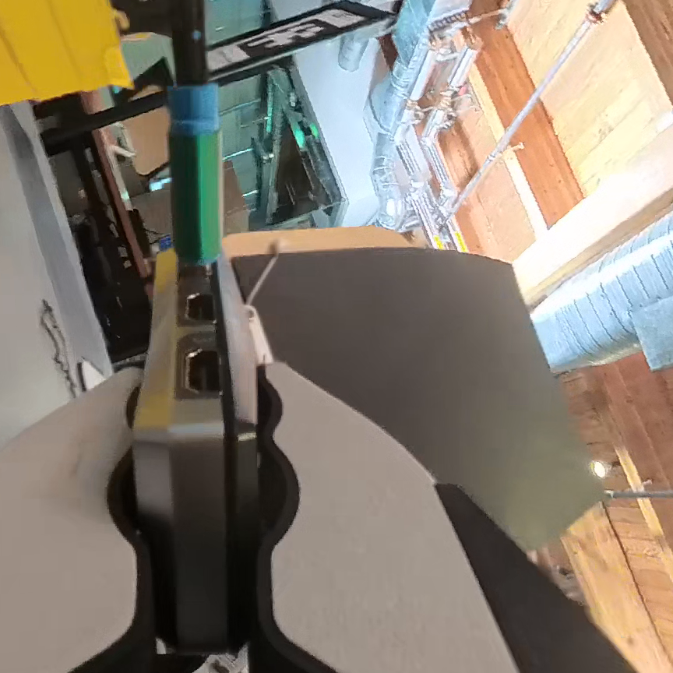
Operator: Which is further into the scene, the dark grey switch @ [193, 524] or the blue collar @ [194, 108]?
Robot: the blue collar
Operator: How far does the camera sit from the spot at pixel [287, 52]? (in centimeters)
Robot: 106.7 cm
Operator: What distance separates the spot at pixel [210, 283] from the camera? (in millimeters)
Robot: 122 mm
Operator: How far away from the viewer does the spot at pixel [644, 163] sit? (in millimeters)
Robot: 3248 mm
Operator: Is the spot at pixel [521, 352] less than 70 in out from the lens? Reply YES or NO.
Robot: YES
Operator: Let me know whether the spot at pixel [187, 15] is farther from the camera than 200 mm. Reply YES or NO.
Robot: NO
